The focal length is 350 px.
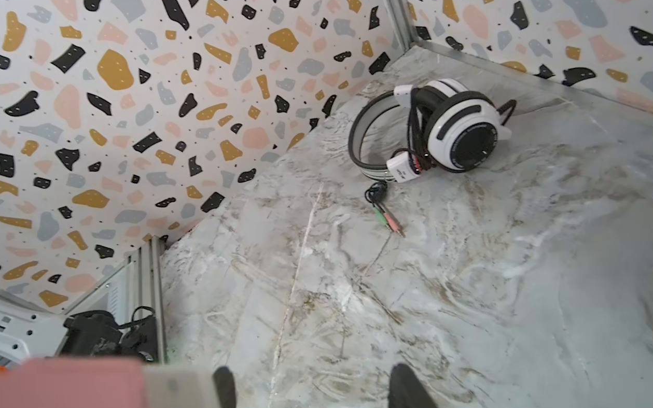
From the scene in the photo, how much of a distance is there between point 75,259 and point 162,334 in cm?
31.8

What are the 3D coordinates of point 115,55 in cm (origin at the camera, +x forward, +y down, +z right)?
(59.5, -25.0, -37.8)

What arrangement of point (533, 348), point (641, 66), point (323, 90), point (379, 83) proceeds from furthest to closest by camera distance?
point (323, 90), point (379, 83), point (641, 66), point (533, 348)

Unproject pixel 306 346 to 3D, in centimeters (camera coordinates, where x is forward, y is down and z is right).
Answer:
(46.6, 17.3, -2.8)

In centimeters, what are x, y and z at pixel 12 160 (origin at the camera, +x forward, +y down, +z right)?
(60.6, -7.5, -57.0)

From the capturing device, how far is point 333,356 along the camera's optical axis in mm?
441

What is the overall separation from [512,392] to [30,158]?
80.7 cm

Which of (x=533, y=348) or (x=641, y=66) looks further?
(x=641, y=66)

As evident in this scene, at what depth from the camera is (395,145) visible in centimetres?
60.6

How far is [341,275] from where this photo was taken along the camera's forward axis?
0.50 meters

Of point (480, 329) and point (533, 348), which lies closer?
point (533, 348)

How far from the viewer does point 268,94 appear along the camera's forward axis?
2.446 ft

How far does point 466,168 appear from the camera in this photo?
19.08 inches

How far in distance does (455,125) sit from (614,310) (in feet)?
0.79

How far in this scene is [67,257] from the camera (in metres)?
0.74

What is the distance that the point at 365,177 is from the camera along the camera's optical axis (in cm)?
59.5

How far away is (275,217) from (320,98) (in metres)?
0.31

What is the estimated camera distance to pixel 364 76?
0.82 metres

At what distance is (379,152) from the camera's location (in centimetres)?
61.4

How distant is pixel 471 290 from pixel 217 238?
18.56 inches

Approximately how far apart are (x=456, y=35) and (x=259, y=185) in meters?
0.48

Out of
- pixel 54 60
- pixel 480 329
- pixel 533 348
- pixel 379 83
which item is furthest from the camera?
pixel 379 83
